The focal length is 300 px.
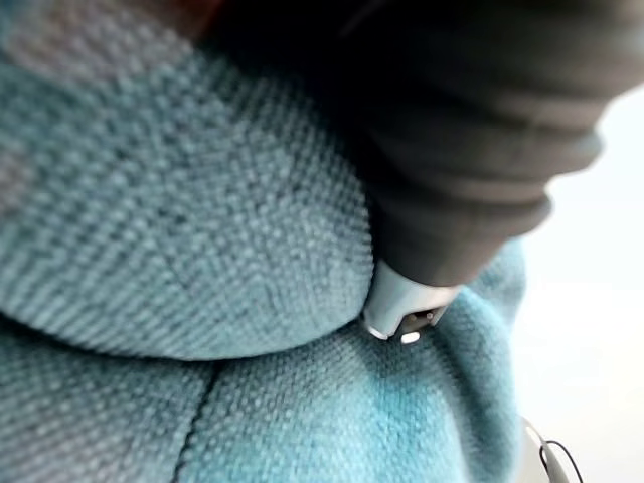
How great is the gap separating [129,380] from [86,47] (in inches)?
2.39

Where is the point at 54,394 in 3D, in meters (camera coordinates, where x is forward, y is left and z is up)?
(0.057, 0.052, -0.027)

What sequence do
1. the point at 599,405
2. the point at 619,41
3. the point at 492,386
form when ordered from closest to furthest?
1. the point at 619,41
2. the point at 492,386
3. the point at 599,405

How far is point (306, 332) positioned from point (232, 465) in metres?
0.030

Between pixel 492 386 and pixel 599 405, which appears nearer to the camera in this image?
pixel 492 386

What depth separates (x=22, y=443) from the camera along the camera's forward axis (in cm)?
5.3

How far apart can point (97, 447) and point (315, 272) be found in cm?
5.3

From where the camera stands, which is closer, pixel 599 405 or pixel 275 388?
pixel 275 388

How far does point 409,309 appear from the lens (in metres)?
0.075

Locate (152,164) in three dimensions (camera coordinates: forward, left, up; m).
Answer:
(0.052, 0.030, 0.014)

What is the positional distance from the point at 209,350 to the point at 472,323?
0.068 meters

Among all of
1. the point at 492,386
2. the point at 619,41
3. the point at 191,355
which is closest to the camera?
the point at 619,41

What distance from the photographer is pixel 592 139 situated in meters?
0.055

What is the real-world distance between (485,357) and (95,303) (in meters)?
0.093

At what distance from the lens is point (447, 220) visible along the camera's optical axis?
0.062 meters

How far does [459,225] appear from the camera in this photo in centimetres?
6.2

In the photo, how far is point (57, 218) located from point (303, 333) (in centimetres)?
5.2

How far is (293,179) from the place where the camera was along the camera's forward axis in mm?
63

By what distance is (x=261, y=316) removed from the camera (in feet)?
0.228

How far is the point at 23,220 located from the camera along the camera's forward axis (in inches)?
1.90

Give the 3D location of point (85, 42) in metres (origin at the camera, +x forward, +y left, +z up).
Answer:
(0.045, 0.037, 0.031)

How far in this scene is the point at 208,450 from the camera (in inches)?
2.50

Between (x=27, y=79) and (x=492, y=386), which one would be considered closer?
(x=27, y=79)
